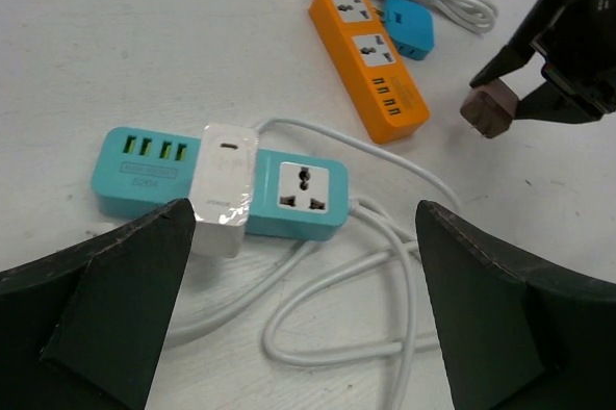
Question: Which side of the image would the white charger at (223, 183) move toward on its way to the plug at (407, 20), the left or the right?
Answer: right

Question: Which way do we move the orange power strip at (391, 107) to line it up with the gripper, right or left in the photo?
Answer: left

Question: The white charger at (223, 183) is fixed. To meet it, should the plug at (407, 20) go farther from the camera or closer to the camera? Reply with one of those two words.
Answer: closer

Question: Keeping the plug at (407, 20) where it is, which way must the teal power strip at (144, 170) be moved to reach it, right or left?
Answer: right

